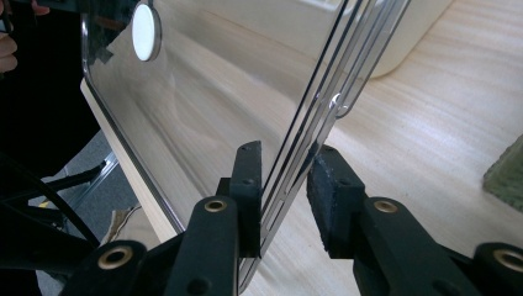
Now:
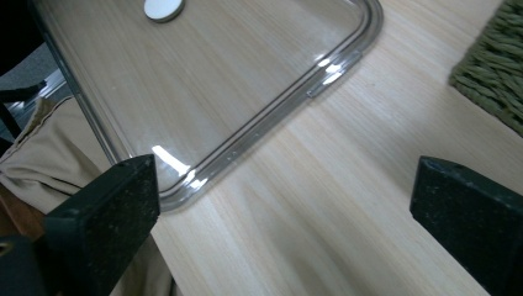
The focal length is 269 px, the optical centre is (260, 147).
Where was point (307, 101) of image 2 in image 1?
hidden
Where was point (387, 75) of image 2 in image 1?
[419, 183]
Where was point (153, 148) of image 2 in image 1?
hidden
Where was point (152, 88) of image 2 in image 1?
hidden
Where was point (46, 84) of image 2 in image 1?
[106, 163]
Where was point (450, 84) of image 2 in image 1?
[487, 191]
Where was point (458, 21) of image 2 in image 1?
[478, 123]
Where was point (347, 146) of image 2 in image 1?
hidden
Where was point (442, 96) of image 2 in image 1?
[479, 202]
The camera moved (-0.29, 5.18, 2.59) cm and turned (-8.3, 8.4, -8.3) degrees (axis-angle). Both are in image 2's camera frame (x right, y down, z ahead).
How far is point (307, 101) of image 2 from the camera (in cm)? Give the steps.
Same point in image 1: hidden, so can't triangulate
Estimated depth ≈ 16.5 cm
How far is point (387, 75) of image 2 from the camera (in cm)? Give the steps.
Same point in image 1: (419, 183)
Lens distortion: small
With the camera's turn undone = (419, 183) rotated by (8.3, -8.4, 8.3) degrees = (365, 161)
Shift in y = 161 - 75 = 86 px
Pixels from centre = 161 - 147 = 14 px
Depth = (focal length * move down - pixels from centre * move ahead) / shift = (269 * 5.18 - 14 * 2.59) / 86 = (1393.42 - 36.26) / 86 = 1357.16 / 86 = 15.8 cm
